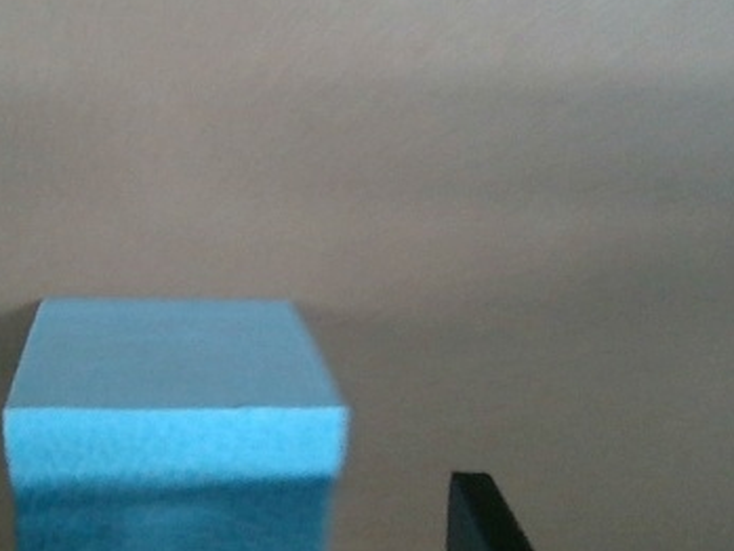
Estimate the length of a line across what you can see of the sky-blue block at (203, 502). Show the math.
Actual span ≈ 5.3 cm
Edges: (15, 502), (329, 502)
Apparent span = 329 - 15 = 314 px
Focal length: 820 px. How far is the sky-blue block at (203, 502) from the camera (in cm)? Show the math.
Distance from the camera = focal length · actual span / apparent span = 820 · 5.3 / 314 = 13.8 cm
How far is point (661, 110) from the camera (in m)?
0.20
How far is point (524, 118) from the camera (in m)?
0.20
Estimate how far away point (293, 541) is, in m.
0.14
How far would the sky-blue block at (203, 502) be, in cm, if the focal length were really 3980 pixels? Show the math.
Distance from the camera = focal length · actual span / apparent span = 3980 · 5.3 / 314 = 67.2 cm
